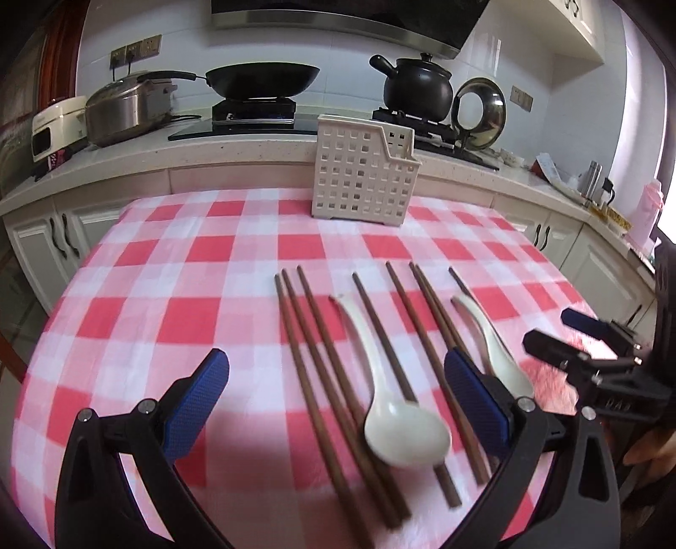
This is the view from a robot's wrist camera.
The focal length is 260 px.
Point (305, 279) lies at roughly 26.8 cm from the camera.
The camera sees point (292, 131) at a depth of 45.6 cm.
Weighing point (396, 467) against point (371, 317) for camera distance, the nearer is point (396, 467).
